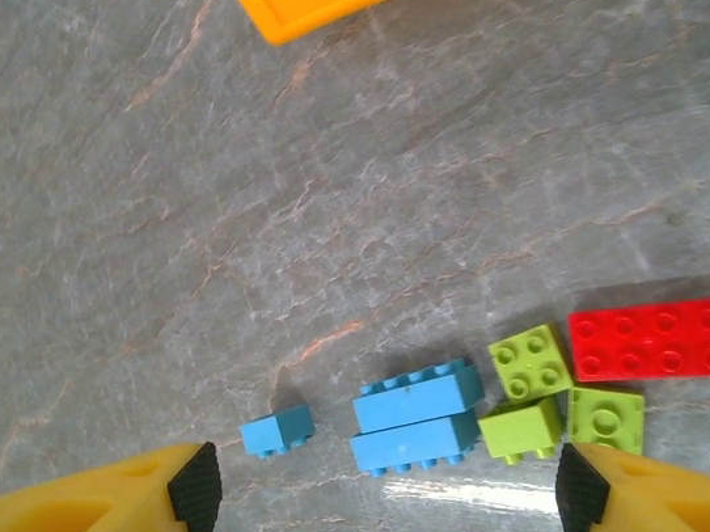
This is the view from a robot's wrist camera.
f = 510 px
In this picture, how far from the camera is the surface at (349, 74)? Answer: I'd estimate 32.1 centimetres.
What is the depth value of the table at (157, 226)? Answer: About 42.0 centimetres.
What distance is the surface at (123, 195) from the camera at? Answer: It's 44.4 centimetres away.
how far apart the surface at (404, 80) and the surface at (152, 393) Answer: Just about 31.4 centimetres.
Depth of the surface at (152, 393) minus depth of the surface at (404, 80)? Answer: 12.5 centimetres farther.
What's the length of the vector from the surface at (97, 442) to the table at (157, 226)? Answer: ~20.8 centimetres
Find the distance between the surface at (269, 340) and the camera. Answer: Maybe 35.6 centimetres.
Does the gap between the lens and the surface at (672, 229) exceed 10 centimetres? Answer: yes
